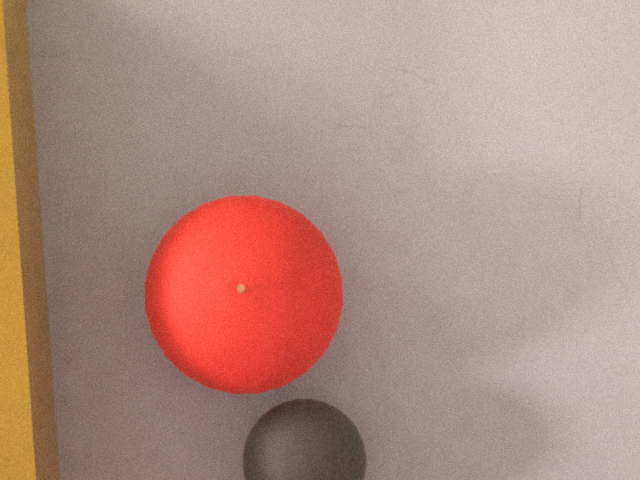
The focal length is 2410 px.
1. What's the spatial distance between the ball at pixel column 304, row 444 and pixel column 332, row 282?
5.5 centimeters
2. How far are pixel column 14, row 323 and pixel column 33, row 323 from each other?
2.5 centimeters
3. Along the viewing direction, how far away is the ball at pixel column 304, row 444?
80.9 centimeters
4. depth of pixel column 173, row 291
79.9 centimeters
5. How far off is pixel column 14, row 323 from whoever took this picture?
77.9 centimeters
